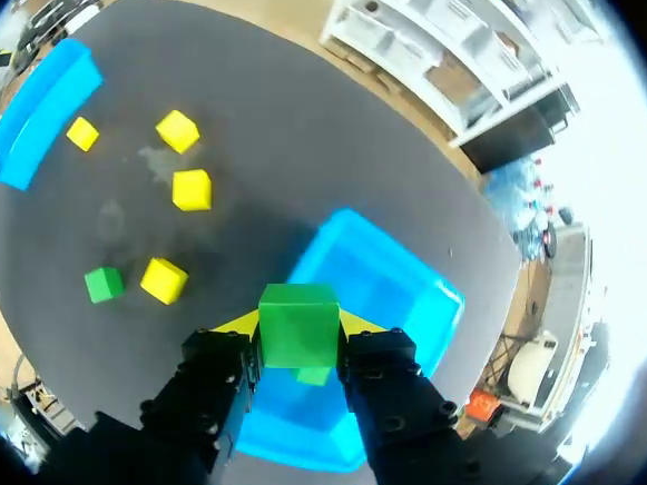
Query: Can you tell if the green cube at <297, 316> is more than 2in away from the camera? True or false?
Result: True.
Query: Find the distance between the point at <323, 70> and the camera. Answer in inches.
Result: 10
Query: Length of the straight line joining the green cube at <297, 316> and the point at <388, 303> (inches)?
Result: 7
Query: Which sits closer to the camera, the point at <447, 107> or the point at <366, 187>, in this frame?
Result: point at <366, 187>
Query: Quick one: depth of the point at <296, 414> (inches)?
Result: 8
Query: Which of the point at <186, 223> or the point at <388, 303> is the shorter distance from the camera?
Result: point at <186, 223>
